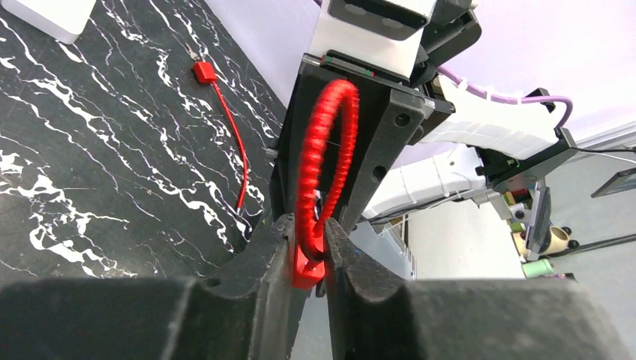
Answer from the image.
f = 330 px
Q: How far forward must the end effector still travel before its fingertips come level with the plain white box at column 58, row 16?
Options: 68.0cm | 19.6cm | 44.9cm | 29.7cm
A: 29.7cm
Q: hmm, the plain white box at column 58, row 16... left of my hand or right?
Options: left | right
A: left
